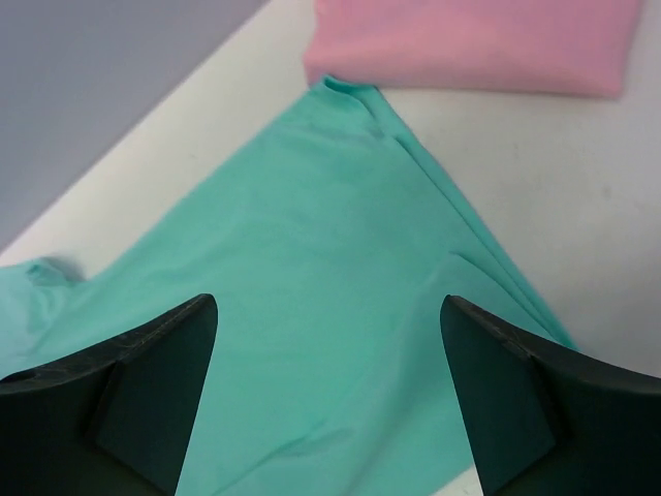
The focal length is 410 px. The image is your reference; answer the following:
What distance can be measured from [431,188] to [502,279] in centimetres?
8.5

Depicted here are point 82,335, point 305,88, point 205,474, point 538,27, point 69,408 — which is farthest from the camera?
point 82,335

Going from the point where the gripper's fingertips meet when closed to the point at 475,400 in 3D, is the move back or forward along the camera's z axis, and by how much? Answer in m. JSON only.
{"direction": "back", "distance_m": 0.038}

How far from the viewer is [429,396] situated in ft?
0.929

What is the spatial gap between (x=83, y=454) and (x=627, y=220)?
0.302 meters

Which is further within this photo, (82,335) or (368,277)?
(82,335)

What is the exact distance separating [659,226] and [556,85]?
0.111m

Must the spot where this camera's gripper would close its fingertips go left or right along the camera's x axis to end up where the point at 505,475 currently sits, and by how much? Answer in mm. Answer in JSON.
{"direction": "right", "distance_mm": 44}

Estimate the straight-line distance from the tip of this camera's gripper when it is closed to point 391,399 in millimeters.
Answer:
177

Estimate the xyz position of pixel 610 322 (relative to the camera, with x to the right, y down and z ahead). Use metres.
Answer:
(0.175, 0.047, 0.249)

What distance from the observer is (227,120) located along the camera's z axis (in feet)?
1.336

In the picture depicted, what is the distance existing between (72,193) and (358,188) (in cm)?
36.8

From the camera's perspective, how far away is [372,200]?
0.328 meters

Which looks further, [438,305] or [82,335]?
[82,335]

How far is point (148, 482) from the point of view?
96 mm

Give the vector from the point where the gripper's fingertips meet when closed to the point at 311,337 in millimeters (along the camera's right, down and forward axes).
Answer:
(-11, 54, 177)

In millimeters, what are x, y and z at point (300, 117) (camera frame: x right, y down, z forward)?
(-26, -118, 371)

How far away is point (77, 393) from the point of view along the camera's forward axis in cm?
7.0

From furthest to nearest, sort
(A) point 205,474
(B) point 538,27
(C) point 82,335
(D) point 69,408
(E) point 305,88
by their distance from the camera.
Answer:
1. (C) point 82,335
2. (E) point 305,88
3. (A) point 205,474
4. (B) point 538,27
5. (D) point 69,408

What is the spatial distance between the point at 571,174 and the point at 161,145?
0.388m

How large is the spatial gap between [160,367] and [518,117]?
0.291m

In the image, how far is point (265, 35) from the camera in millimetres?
408

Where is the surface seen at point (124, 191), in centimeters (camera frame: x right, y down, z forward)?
(-22.7, -6.1, 44.9)

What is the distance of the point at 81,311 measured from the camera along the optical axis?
1.438ft

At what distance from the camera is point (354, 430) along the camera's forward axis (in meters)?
0.299

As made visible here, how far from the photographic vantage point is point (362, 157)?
1.110 feet

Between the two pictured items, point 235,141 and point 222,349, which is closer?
point 222,349
